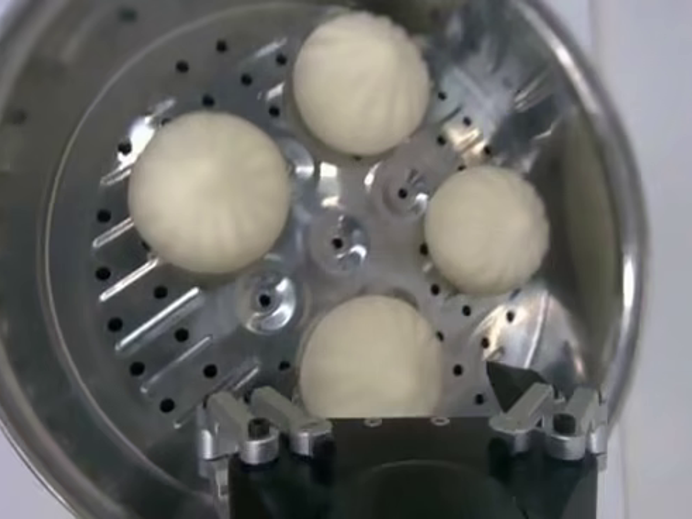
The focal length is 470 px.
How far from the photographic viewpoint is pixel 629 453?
45.2cm

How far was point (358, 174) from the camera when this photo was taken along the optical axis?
0.27 metres

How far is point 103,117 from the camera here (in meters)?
0.24

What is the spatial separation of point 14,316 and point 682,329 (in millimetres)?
592

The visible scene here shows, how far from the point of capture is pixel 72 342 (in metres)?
0.21

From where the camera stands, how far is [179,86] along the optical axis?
0.26 metres

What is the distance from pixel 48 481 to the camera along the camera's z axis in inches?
5.89

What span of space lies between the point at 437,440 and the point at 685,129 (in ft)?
1.52

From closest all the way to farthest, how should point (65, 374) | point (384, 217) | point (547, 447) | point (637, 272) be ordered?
point (547, 447), point (65, 374), point (637, 272), point (384, 217)

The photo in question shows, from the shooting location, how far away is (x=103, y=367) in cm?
21.9

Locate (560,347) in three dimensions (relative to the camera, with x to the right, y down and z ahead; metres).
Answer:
(0.125, 0.051, 0.262)

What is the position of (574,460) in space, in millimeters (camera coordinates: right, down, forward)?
(73, 65, 143)

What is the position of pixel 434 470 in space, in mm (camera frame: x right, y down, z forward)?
(27, 63, 137)

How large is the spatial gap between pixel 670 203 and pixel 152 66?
48.0 centimetres

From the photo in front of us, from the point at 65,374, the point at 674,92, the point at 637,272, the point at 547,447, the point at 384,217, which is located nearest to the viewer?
the point at 547,447

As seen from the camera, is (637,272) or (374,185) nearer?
(637,272)

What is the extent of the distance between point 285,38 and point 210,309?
0.536ft

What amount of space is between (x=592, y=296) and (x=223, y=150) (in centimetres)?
20.5

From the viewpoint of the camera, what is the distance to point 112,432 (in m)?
0.21

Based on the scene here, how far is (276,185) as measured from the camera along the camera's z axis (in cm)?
22.4

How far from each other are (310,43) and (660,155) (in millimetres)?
406

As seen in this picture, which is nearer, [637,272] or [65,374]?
[65,374]

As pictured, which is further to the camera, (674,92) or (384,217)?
(674,92)
